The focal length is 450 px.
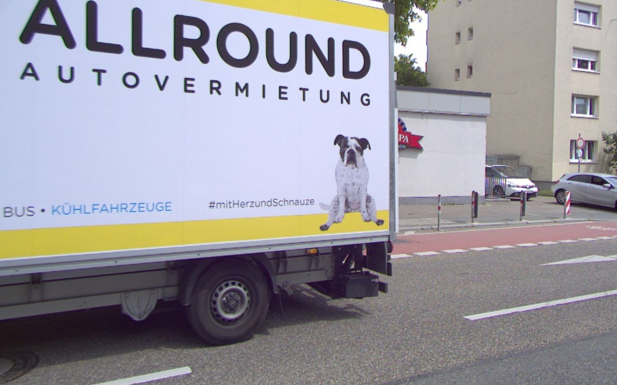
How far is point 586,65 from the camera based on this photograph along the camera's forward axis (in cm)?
2855

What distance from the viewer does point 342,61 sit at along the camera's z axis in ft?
13.9

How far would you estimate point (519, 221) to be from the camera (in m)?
13.4

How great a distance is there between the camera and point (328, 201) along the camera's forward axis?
4157mm

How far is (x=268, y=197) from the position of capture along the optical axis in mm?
3859

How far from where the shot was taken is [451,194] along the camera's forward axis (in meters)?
18.3

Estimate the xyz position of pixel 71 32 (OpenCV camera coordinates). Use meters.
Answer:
(-1.68, -1.09, 3.08)

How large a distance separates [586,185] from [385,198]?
718 inches

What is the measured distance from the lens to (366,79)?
430 cm

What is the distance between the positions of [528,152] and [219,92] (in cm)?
2925

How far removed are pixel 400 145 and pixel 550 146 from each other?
26.8 m

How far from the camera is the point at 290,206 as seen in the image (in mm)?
3987

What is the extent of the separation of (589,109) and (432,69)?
2989cm

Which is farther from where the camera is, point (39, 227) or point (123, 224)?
point (123, 224)

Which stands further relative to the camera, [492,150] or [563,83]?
[492,150]

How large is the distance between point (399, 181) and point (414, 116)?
666 mm

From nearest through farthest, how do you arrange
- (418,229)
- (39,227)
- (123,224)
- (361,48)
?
1. (39,227)
2. (123,224)
3. (361,48)
4. (418,229)

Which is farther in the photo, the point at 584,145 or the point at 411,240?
the point at 584,145

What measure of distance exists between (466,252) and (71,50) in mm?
7133

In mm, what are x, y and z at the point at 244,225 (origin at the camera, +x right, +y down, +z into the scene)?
(-538, 265, 3775)

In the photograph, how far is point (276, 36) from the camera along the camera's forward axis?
12.5 feet

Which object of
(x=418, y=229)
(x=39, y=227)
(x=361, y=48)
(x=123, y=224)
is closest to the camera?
(x=39, y=227)

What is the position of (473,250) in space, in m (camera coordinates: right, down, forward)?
(3.05, 1.03, 8.39)
